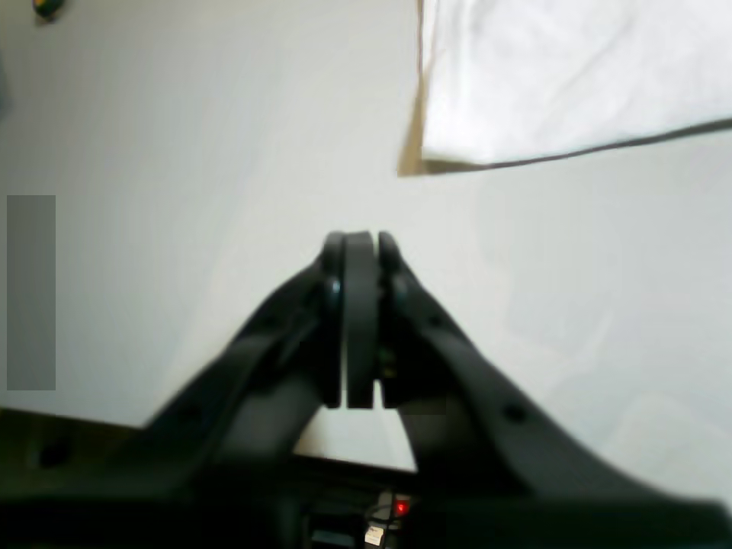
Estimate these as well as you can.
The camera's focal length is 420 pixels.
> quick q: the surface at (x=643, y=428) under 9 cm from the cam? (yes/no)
no
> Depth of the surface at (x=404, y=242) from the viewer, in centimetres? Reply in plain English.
The surface at (x=404, y=242) is at a depth of 17.1 cm.
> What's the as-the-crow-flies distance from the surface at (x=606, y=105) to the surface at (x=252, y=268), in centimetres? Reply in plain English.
Measured point to point, the surface at (x=606, y=105) and the surface at (x=252, y=268) are 16.3 cm apart.
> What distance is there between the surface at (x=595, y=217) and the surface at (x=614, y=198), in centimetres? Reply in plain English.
Measured point to point, the surface at (x=595, y=217) and the surface at (x=614, y=198) are 1.0 cm apart.
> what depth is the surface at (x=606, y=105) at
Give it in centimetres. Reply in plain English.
The scene depth at the surface at (x=606, y=105) is 16.1 cm.
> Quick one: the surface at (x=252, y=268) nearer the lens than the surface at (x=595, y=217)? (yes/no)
no
